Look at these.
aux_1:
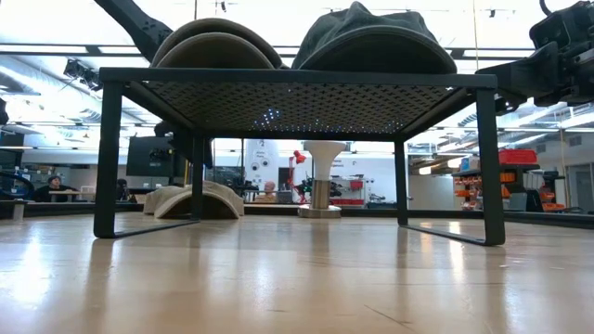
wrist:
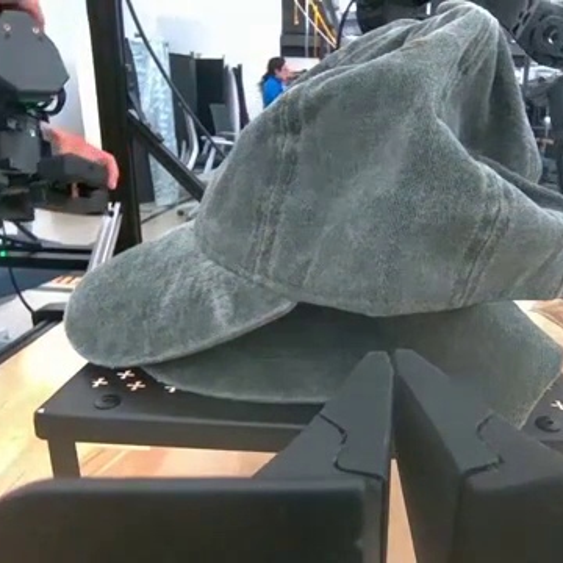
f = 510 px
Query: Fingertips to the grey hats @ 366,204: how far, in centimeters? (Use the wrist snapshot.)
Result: 6.0
